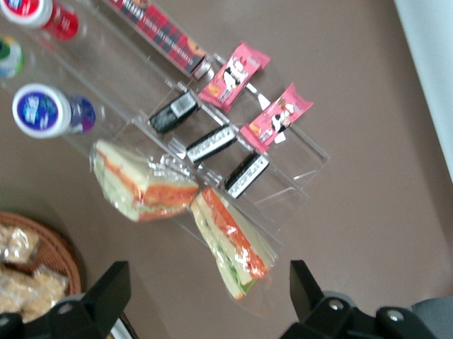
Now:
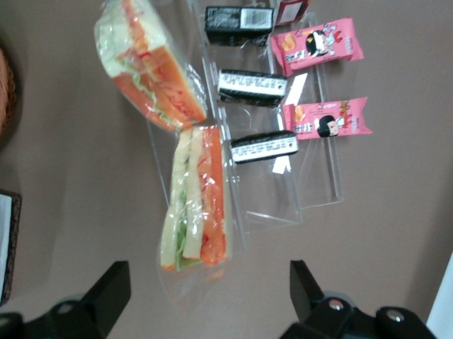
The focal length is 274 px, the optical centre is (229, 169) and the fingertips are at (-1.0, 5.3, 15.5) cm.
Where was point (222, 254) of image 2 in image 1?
[264, 267]
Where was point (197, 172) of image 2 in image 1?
[217, 227]
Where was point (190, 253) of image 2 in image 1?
[245, 280]
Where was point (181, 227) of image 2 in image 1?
[230, 268]
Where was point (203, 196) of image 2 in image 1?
[231, 240]
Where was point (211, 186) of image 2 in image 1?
[230, 230]
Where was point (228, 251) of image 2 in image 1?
[266, 262]
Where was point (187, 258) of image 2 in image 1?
[245, 284]
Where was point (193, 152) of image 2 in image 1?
[206, 215]
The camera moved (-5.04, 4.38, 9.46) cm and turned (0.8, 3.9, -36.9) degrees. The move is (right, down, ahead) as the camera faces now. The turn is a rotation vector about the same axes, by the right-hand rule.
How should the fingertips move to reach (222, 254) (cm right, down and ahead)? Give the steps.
Same point in image 1: (264, 267)
Lens distortion: small
Corrected for the turn = (264, 267) rotated by (-0.8, -3.9, 36.9) degrees = (179, 267)
Parallax in x = 179 - 222 = -43 px
Pixels from centre = 179 - 229 = -50 px
Depth = (focal length * move right - pixels from centre * move ahead) / parallax = (274 * (-5.04) - (-50) * 9.46) / (-43) = (-1380.96 - (-473)) / (-43) = -907.96 / (-43) = 21.1 cm
Right of the camera = (x - centre x) * depth / focal length = (222 - 229) * 21.1 / 274 = -0.5 cm
Down from the camera = (y - centre y) * depth / focal length = (254 - 169) * 21.1 / 274 = 6.5 cm
From the fingertips = (right, down, depth) - fingertips = (-0.5, 6.5, 21.1) - (-1.0, 5.3, 15.5) = (0.5, 1.2, 5.6) cm
Between the fingers? no
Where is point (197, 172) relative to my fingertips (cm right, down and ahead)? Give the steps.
Same point in image 1: (217, 227)
Lens distortion: small
Corrected for the turn = (217, 227) rotated by (-0.8, -3.9, 36.9) degrees = (165, 206)
Parallax in y = 206 - 172 = 34 px
Pixels from centre = 206 - 169 = 37 px
Depth = (focal length * move down - pixels from centre * move ahead) / parallax = (274 * 4.38 - 37 * 9.46) / 34 = (1200.12 - 350.02) / 34 = 850.1 / 34 = 25.0 cm
Right of the camera = (x - centre x) * depth / focal length = (197 - 229) * 25.0 / 274 = -2.9 cm
Down from the camera = (y - centre y) * depth / focal length = (172 - 169) * 25.0 / 274 = 0.3 cm
From the fingertips = (right, down, depth) - fingertips = (-2.9, 0.3, 25.0) - (-1.0, 5.3, 15.5) = (-1.9, -5.0, 9.5) cm
Between the fingers? no
